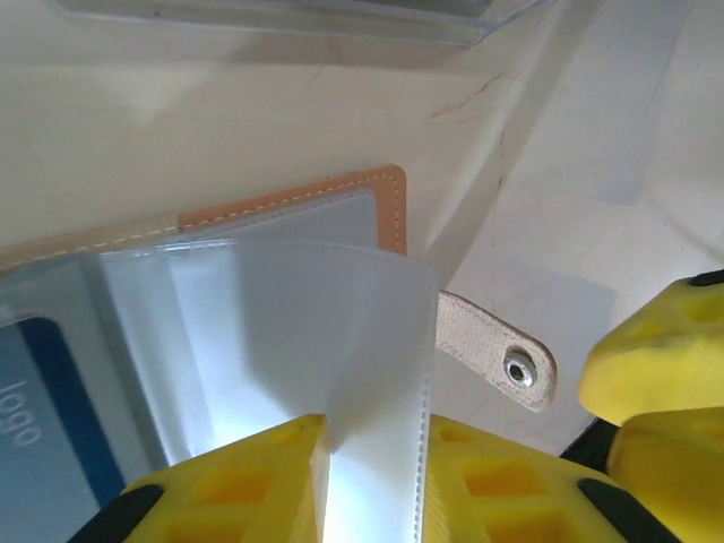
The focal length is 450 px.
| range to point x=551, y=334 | 8.9 inches |
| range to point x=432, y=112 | 4.9 inches |
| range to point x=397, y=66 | 4.4 inches |
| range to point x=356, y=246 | 4.3 inches |
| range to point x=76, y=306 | 2.8 inches |
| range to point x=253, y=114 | 3.6 inches |
